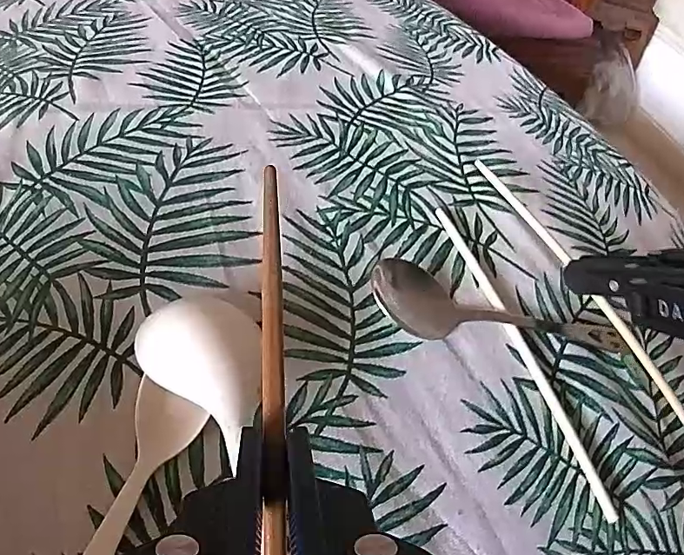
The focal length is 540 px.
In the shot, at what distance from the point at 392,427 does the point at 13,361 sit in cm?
16.5

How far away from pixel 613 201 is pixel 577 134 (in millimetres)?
86

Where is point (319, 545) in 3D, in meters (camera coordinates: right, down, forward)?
(-0.003, 0.045, 0.082)

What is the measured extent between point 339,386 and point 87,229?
0.482 feet

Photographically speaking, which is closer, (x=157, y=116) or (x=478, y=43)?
(x=157, y=116)

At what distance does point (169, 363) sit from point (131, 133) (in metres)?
0.174

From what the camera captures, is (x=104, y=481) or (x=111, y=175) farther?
(x=111, y=175)

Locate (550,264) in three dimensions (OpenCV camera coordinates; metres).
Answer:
(0.126, -0.009, 0.305)

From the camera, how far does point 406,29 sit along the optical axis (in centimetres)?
47.8

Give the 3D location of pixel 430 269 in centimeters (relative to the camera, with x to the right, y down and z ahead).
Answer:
(4.7, -0.4, 27.8)

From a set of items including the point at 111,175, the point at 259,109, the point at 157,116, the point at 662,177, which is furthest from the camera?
the point at 662,177

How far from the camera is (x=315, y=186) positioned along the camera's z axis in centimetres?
30.1

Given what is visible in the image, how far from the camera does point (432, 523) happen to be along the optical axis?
0.195m

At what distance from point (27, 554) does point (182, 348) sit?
0.100m

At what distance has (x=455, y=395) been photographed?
23.5 cm

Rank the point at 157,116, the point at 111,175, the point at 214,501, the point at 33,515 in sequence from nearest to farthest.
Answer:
1. the point at 214,501
2. the point at 33,515
3. the point at 111,175
4. the point at 157,116

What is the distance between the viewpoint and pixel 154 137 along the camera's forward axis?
30.1 centimetres

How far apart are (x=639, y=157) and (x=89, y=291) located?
1726mm

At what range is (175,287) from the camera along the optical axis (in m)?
0.237

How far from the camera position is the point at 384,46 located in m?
0.440

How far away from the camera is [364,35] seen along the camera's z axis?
447mm

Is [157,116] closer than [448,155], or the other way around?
[157,116]

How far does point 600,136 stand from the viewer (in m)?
0.437
